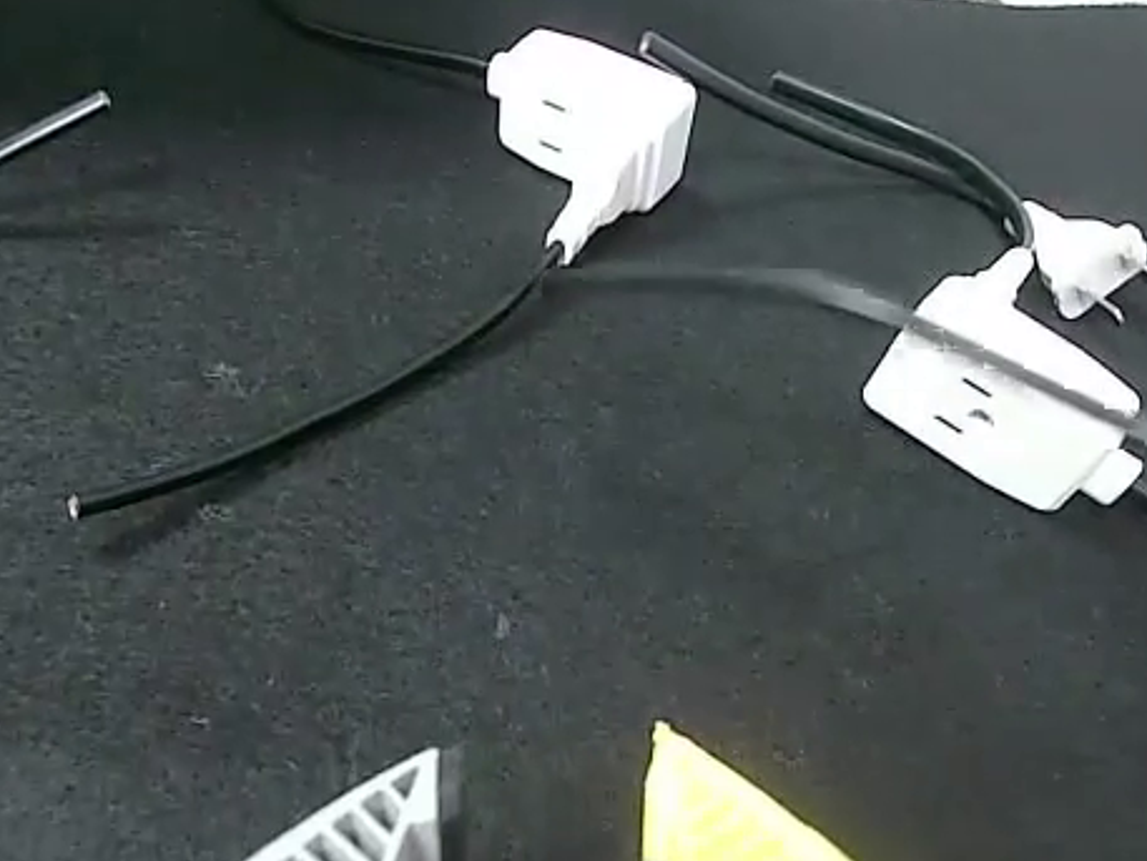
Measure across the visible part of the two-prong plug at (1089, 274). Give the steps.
Actual size ≈ 2.4 cm
Endpoints: (1081, 317), (1101, 221)
Size in pixels = √((1101 − 1081)² + (317 − 221)²) = 98 px
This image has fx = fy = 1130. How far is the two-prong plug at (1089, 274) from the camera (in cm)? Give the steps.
Distance from the camera = focal length × actual size ÷ size in pixels = 1130 × 2.4 ÷ 98 = 27.7 cm
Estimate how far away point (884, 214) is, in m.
0.306
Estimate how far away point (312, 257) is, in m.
0.269
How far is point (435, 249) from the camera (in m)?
0.275
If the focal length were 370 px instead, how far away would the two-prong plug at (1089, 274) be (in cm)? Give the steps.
Distance from the camera = focal length × actual size ÷ size in pixels = 370 × 2.4 ÷ 98 = 9.1 cm
